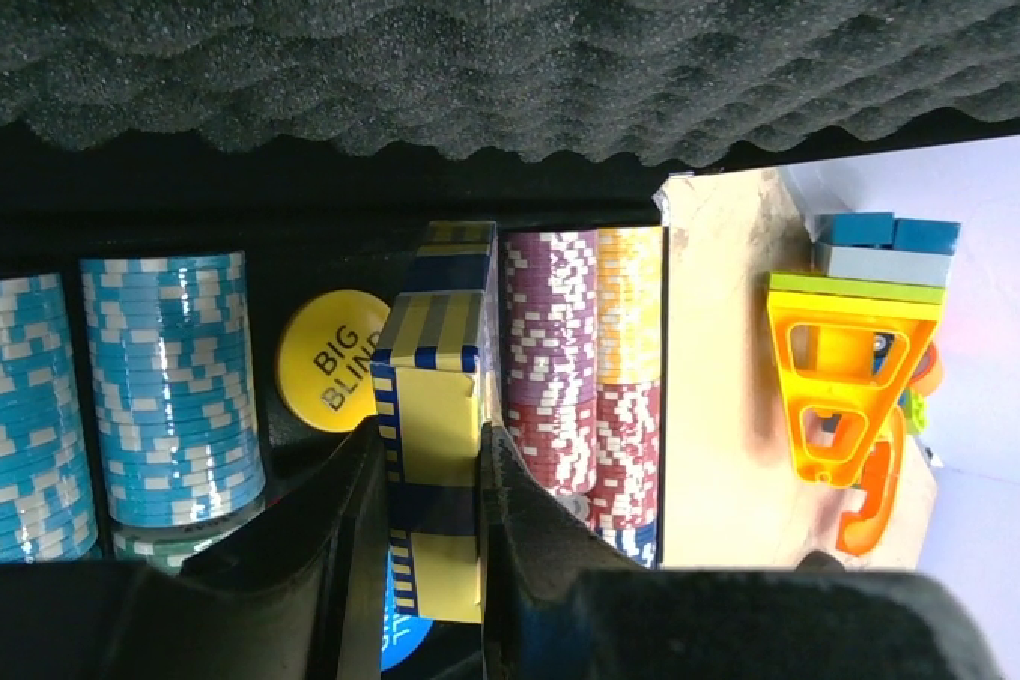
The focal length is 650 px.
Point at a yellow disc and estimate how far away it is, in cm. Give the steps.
Position in the image: (330, 337)
Edge pixels: (320, 429), (339, 290)
Size in the image = √((339 - 320)² + (429 - 290)²) = 140 px
Real size ≈ 4.8 cm
Distance = focal length · real size / size in the image = 650 · 4.8 / 140 = 22.3 cm
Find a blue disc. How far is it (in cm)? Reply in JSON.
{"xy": [152, 264], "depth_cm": 15.1}
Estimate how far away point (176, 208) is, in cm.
15.8
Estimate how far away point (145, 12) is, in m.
0.085
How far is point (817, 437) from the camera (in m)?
0.439
